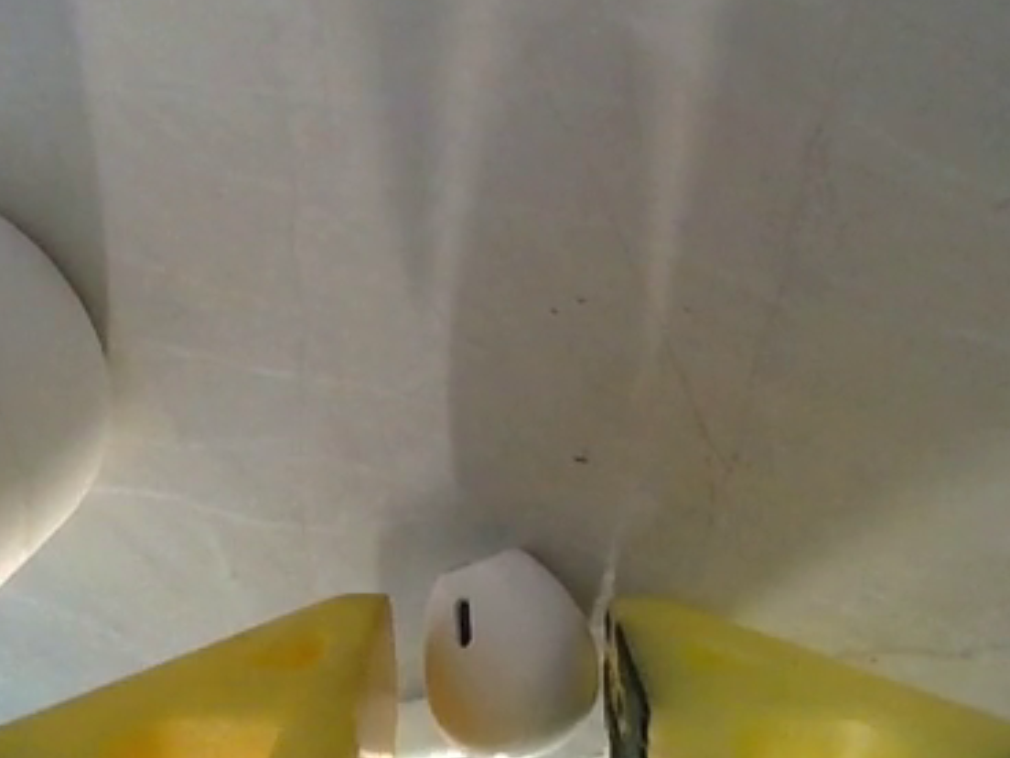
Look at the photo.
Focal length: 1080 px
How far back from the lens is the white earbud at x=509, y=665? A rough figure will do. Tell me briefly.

Roughly 9 cm from the viewpoint.

